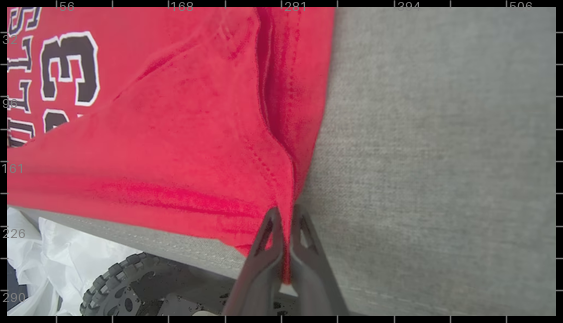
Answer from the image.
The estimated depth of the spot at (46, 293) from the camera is 83.6 cm.
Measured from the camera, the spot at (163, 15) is 14.7 cm away.
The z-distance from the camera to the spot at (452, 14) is 8.4 cm.
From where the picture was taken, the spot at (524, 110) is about 7.5 cm away.
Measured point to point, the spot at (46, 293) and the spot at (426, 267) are 119.3 cm apart.
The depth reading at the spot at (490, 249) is 7.7 cm.
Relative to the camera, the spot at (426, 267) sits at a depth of 8.5 cm.
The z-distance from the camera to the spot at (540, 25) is 7.3 cm.
